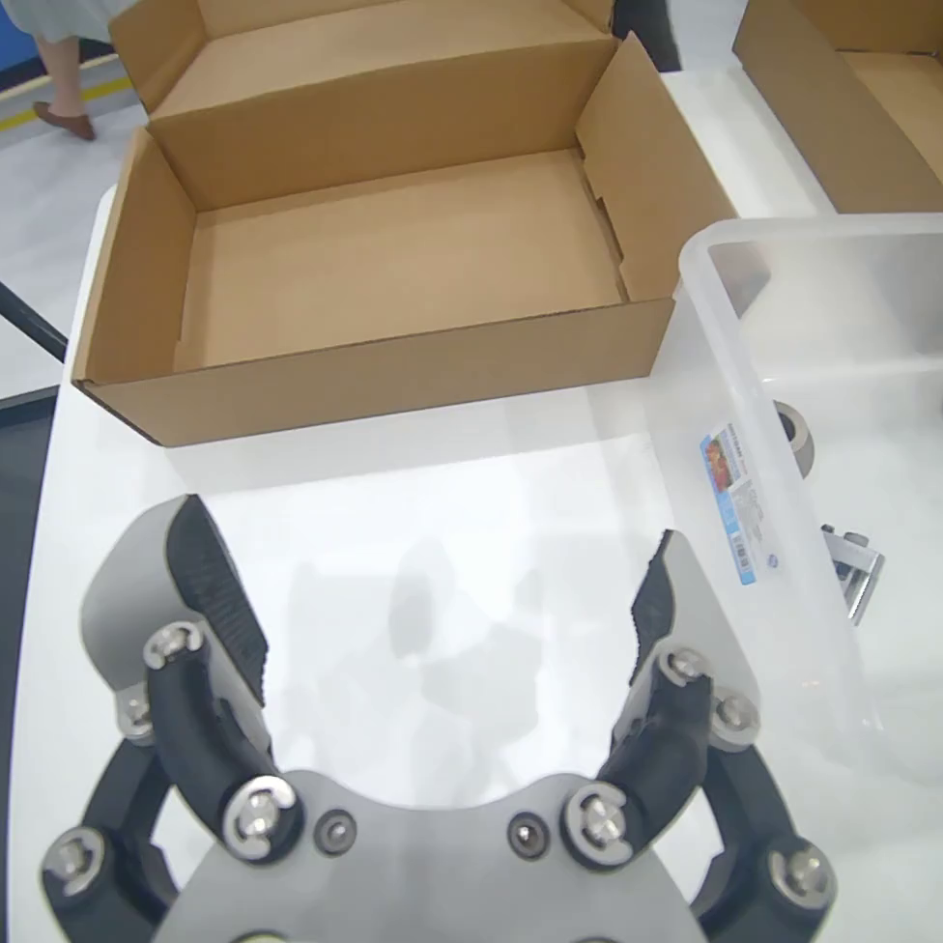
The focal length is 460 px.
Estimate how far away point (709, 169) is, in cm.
21.2
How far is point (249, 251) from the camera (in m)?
0.318
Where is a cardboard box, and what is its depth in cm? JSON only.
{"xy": [453, 207], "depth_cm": 31.6}
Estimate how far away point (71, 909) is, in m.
0.061
